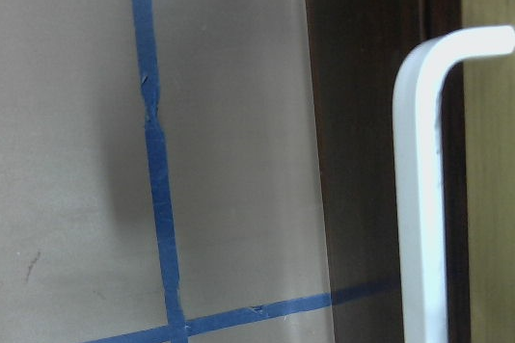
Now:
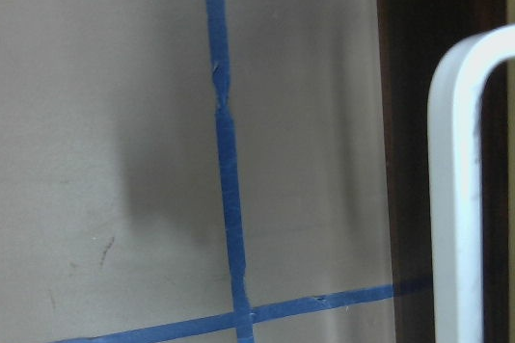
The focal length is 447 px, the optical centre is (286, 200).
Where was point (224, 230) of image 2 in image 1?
[156, 243]
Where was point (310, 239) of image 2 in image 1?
[245, 250]
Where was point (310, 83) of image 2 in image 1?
[241, 95]
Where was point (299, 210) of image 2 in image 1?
[233, 221]
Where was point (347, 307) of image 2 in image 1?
[285, 317]
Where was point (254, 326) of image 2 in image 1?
[189, 339]
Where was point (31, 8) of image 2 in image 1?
out of view
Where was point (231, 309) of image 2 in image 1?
[166, 323]
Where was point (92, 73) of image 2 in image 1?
[14, 85]
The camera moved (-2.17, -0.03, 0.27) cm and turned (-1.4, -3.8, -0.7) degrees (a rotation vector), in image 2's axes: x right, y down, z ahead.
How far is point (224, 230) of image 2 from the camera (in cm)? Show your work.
Same point in image 1: (156, 243)
Lens distortion: small
Without the rotation = (156, 243) rotated by (1.4, 3.8, 0.7) degrees = (187, 230)
Shift in x = 187 − 224 = -37 px
Pixels from centre = 187 − 286 = -99 px
Depth = (focal length × move right − pixels from centre × move ahead) ÷ shift = (447 × (-2.17) − (-99) × 0.27) ÷ (-37) = (-969.99 − (-26.73)) ÷ (-37) = -943.26 ÷ (-37) = 25.5 cm
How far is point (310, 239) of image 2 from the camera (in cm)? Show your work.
Same point in image 1: (245, 250)
Lens distortion: small
Without the rotation = (245, 250) rotated by (1.4, 3.8, 0.7) degrees = (274, 238)
Shift in x = 274 − 310 = -36 px
Pixels from centre = 274 − 286 = -12 px
Depth = (focal length × move right − pixels from centre × move ahead) ÷ shift = (447 × (-2.17) − (-12) × 0.27) ÷ (-36) = (-969.99 − (-3.24)) ÷ (-36) = -966.75 ÷ (-36) = 26.9 cm
